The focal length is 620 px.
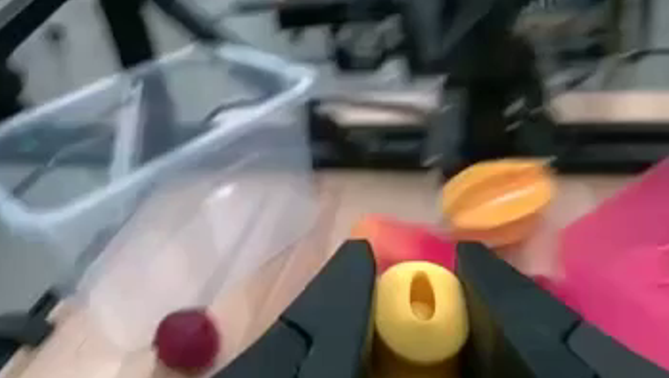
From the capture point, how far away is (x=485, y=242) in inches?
20.36

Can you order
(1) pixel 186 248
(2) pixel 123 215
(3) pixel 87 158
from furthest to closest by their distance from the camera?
1. (3) pixel 87 158
2. (1) pixel 186 248
3. (2) pixel 123 215

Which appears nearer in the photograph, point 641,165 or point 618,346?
point 618,346

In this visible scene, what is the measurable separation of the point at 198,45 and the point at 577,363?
612mm

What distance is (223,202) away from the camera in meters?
0.494

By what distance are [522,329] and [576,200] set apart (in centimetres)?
53.7

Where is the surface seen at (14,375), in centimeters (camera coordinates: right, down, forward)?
(-24.7, 14.3, 49.2)

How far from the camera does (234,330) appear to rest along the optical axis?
1.633 ft

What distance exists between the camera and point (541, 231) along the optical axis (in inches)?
21.31

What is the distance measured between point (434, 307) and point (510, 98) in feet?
1.730

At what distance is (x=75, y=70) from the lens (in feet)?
10.308

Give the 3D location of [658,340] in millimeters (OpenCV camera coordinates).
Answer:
(197, 92, 377)

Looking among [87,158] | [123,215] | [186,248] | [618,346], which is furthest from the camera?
[87,158]

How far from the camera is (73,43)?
350.6 centimetres

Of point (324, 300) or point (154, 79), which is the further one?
point (154, 79)

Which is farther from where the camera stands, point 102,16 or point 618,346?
point 102,16

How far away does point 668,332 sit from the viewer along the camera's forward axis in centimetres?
36.9

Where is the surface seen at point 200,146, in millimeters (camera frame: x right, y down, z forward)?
(-95, -30, 445)

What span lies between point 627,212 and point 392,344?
0.434 meters

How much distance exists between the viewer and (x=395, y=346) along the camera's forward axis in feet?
0.295

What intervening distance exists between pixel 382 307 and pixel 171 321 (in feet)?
1.284

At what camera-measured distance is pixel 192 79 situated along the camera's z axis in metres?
0.630

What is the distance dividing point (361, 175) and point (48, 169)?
0.299 m
